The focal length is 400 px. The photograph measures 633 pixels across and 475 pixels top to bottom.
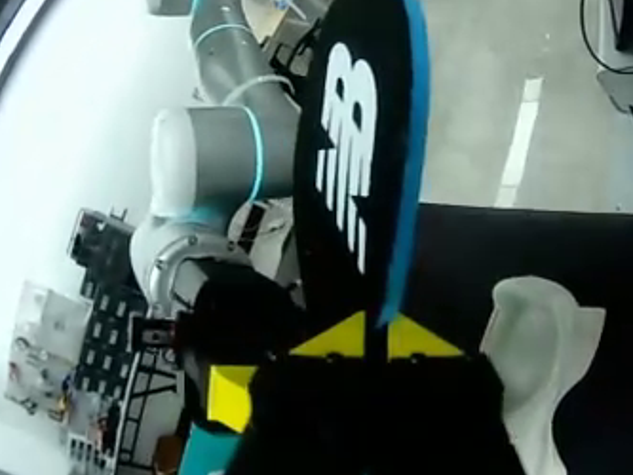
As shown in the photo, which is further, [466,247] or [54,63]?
[54,63]

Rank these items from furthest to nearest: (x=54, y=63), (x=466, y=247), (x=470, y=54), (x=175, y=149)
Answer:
1. (x=54, y=63)
2. (x=470, y=54)
3. (x=466, y=247)
4. (x=175, y=149)

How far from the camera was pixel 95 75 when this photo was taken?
2.65 m

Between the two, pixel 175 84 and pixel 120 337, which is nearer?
pixel 120 337

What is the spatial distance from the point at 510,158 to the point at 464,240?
1077 millimetres

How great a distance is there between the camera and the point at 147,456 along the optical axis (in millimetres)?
3451

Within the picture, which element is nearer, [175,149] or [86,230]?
[175,149]

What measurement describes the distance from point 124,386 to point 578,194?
3.19 m

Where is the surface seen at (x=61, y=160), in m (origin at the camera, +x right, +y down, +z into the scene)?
(-2.049, -0.506, 2.681)

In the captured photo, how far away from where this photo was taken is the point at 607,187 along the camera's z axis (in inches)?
36.72

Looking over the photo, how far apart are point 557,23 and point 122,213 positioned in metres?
3.17

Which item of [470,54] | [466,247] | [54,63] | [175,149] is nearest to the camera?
[175,149]

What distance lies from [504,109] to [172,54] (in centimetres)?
259.4

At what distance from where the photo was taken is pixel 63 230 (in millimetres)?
2786

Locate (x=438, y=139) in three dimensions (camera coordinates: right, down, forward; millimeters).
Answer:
(581, -464, 1815)

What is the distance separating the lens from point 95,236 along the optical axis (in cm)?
252.8

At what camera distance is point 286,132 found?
14.95 inches

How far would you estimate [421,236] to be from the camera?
0.58 metres

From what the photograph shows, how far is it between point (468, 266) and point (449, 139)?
1413 mm

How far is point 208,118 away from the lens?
350mm

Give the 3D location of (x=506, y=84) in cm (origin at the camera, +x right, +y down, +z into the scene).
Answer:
(82.4, -65.4, 151.1)

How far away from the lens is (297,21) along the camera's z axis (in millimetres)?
2560

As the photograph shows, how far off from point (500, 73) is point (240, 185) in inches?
64.63
